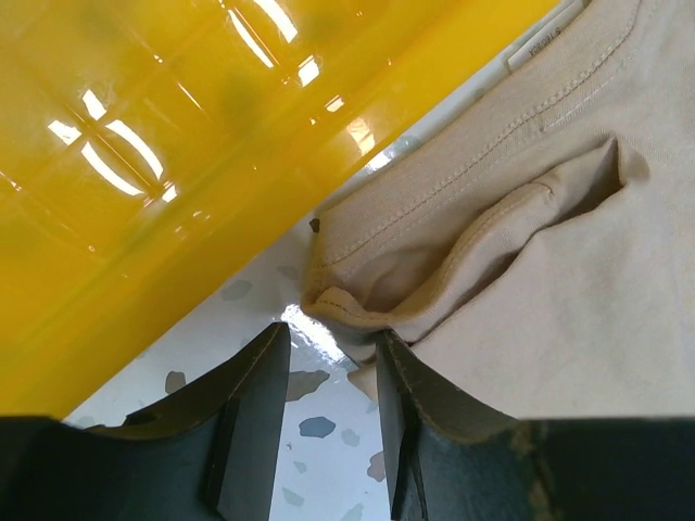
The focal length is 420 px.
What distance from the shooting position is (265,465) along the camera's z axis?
0.10 m

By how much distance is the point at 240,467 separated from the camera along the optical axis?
0.266ft

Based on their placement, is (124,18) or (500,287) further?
(500,287)

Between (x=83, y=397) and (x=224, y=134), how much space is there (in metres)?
0.08

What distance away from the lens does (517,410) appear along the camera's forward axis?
193mm

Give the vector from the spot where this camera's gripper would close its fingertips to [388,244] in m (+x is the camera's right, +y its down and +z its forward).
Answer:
(0.020, -0.031, 0.006)

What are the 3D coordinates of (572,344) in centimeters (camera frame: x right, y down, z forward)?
(9.5, 3.5, 18.3)

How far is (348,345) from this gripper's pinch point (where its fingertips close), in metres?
0.02

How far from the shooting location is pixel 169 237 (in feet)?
0.45

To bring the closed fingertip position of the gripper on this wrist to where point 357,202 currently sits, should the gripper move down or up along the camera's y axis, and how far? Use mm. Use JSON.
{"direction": "up", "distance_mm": 46}

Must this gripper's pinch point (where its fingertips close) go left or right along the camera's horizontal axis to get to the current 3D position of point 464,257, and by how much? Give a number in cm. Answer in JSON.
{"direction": "right", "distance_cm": 4.8}

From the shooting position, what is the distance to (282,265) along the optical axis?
0.503 feet

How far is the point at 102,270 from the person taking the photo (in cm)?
13.6

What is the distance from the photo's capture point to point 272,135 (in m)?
0.13

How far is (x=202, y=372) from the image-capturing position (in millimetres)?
161

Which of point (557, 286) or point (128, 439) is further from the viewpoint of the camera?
point (557, 286)

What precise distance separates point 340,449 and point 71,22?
182 mm

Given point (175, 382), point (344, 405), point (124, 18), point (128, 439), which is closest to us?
point (128, 439)

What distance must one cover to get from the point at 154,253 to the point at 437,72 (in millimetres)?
105

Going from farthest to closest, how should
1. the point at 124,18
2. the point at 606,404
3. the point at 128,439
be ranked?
the point at 606,404
the point at 124,18
the point at 128,439

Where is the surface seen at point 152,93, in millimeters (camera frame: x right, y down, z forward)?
(-59, -50, 123)

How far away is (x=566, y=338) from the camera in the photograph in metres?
0.18

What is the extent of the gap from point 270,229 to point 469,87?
3.88 inches

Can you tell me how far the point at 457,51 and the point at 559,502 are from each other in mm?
77

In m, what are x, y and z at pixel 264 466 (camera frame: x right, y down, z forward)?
(-0.023, 0.050, 0.105)

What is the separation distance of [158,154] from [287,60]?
0.05m

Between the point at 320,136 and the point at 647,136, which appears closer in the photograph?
the point at 320,136
